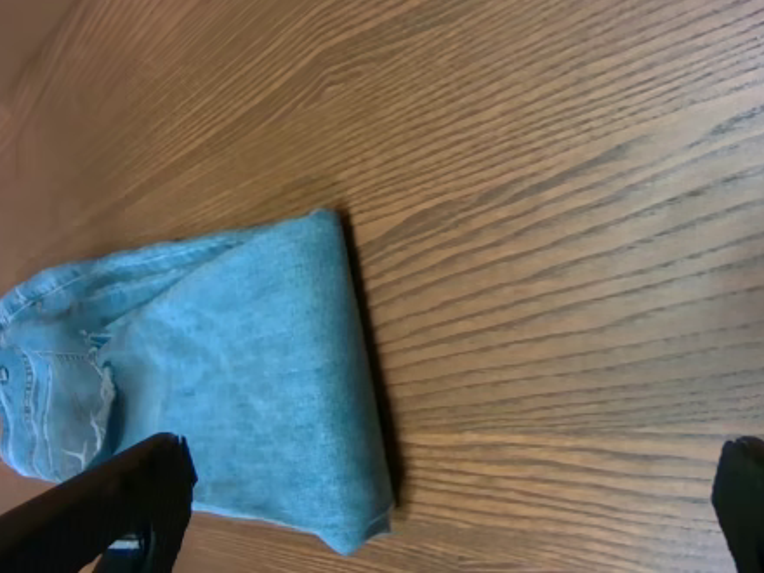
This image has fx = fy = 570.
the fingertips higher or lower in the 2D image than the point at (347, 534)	higher
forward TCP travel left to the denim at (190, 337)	27 cm
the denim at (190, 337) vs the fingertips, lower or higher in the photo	higher
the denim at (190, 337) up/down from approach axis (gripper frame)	down: 15 cm
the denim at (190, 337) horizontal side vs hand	left
